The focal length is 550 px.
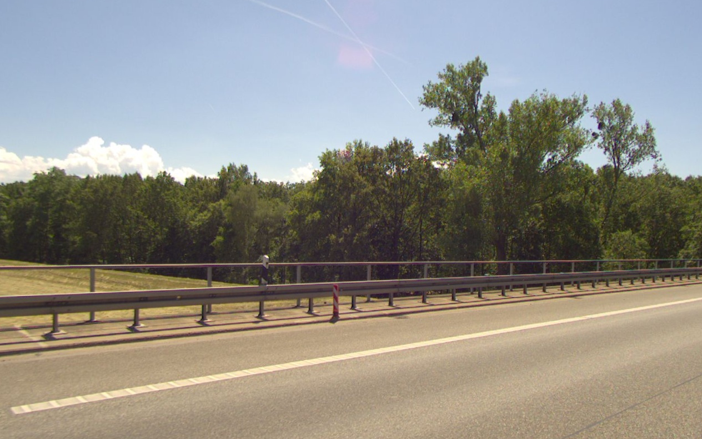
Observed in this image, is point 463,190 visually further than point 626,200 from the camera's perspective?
No

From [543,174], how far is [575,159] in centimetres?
611

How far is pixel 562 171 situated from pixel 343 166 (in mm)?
29303

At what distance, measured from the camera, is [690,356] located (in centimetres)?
787

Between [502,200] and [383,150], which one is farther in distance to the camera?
[383,150]

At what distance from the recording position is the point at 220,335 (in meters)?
9.38

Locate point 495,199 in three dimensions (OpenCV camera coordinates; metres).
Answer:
(17.46, -2.31, 67.98)

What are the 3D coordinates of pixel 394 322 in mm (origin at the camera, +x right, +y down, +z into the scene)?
(888, 2037, 11310)

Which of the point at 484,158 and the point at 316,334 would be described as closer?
the point at 316,334

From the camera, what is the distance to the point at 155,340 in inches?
341

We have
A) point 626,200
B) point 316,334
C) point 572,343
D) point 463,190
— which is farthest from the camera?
point 626,200

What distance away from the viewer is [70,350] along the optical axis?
25.5ft

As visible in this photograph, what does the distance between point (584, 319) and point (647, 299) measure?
6.82 m

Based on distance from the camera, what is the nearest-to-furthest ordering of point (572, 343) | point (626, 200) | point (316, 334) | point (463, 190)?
point (572, 343) → point (316, 334) → point (463, 190) → point (626, 200)

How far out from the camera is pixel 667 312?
542 inches

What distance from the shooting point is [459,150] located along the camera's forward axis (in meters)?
80.5

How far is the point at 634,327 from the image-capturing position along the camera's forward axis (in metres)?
10.8

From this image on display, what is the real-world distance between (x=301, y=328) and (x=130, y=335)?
10.3ft

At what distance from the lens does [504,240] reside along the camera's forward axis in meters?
76.5

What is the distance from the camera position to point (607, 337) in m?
9.60

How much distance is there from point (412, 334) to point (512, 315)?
4.14 m

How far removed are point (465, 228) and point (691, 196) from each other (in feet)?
107

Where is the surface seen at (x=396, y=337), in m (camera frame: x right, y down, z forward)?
(0.77, 1.93, 9.33)
